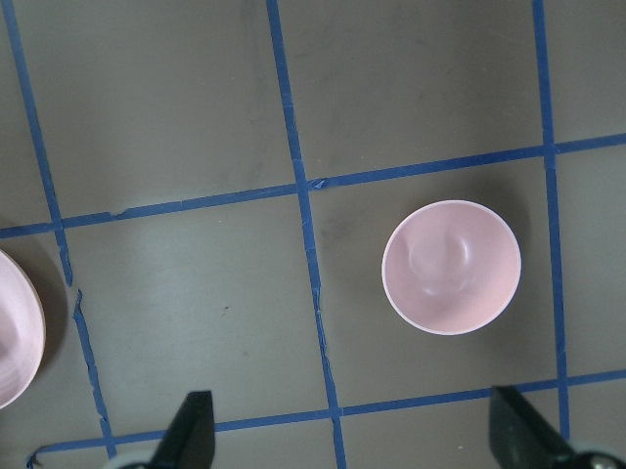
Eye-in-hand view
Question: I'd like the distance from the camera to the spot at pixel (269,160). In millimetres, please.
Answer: 432

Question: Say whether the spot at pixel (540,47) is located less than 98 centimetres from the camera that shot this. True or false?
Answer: True

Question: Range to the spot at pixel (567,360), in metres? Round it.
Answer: 0.46

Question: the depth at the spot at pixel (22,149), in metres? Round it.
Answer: 0.43

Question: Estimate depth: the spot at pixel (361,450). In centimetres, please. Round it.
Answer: 48

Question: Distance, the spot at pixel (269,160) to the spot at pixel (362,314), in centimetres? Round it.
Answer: 18

